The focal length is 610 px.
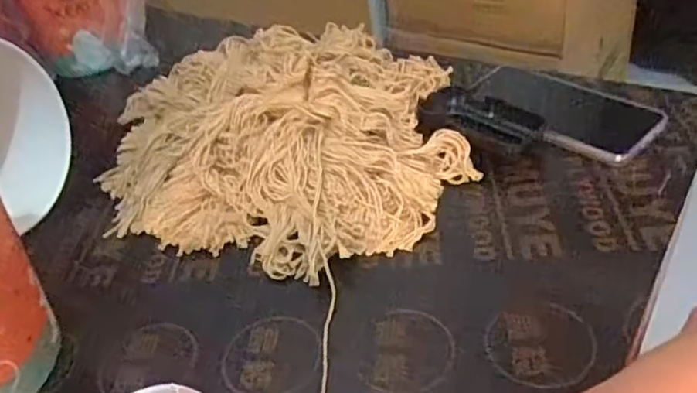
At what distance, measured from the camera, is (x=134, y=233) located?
492mm

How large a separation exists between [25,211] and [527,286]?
1.398ft

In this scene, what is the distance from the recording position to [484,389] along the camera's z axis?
35.2cm

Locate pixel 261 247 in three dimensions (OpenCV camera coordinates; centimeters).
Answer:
(-6.5, 3.8, 45.7)

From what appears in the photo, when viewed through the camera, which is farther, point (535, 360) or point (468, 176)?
point (468, 176)

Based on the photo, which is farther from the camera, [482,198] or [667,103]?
[667,103]

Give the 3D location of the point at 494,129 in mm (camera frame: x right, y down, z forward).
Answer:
(126, -58, 532)

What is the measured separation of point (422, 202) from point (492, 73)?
197mm

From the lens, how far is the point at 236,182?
0.485m

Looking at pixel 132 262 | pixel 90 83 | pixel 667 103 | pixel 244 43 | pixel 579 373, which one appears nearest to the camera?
pixel 579 373

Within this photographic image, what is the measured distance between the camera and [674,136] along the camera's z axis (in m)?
0.500

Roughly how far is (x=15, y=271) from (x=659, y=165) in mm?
458

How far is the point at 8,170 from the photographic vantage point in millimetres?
543

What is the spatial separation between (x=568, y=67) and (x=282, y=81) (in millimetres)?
1465

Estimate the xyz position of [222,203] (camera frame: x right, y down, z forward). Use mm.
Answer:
(-98, 6, 481)

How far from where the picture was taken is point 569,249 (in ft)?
1.388

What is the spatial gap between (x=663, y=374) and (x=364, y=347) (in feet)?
0.539

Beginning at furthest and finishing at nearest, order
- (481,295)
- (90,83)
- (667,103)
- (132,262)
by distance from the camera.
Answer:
(90,83) > (667,103) > (132,262) > (481,295)

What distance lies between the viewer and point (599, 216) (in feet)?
1.458

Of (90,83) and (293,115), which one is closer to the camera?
(293,115)

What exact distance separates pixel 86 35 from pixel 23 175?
0.219 m

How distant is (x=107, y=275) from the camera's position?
0.463m

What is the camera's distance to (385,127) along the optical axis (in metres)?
0.510
